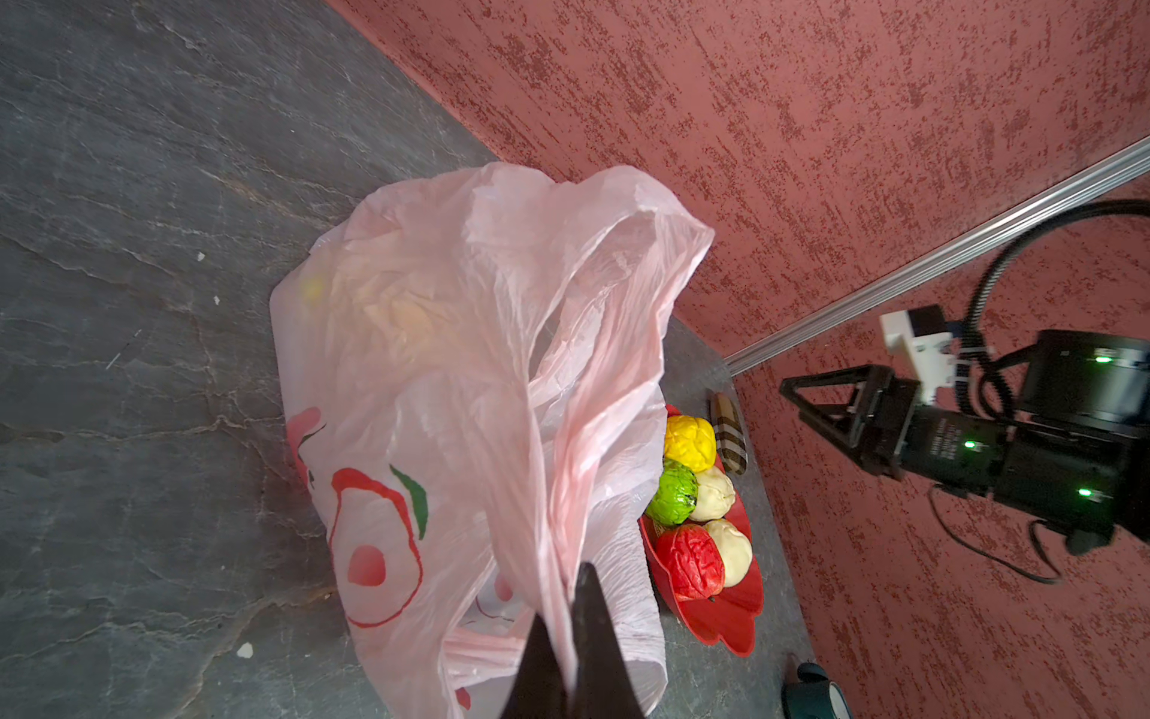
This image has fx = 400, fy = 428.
**Is the breadth of the red fruit seen at (689,552) smaller than 2.3 cm?
A: No B: Yes**
A

**need distance the green fruit seen at (672,503) to the red fruit seen at (689,552)
A: 4.8 cm B: 9.1 cm C: 17.0 cm D: 2.6 cm**
A

